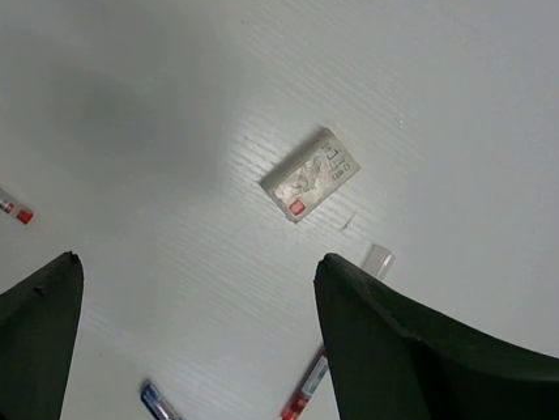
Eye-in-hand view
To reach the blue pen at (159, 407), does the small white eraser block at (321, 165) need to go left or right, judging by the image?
Left.
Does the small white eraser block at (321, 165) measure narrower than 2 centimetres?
No.
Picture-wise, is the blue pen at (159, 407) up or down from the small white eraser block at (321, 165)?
Down.
